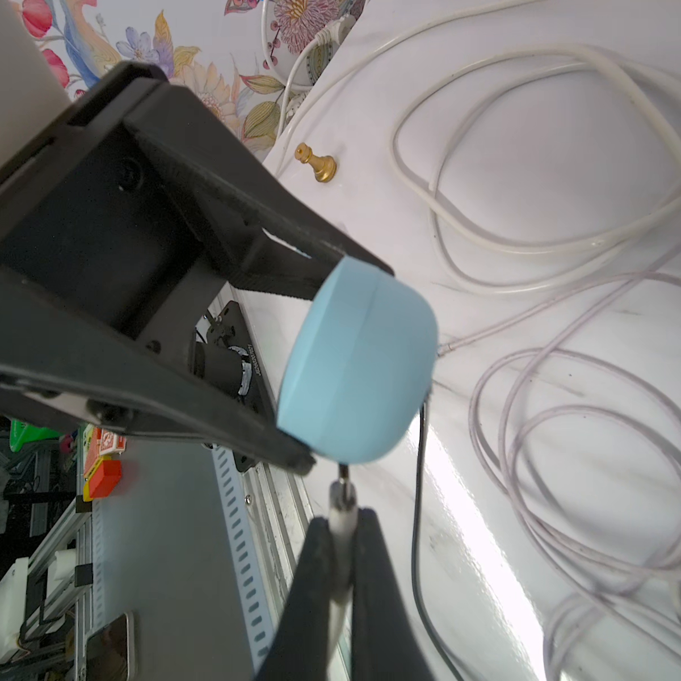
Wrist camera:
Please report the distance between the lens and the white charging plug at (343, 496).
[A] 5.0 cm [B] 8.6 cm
[B] 8.6 cm

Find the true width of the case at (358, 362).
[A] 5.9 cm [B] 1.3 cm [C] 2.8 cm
[C] 2.8 cm

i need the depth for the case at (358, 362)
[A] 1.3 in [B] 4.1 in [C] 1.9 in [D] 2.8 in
[D] 2.8 in

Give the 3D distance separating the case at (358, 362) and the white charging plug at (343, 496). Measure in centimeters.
3.2 cm

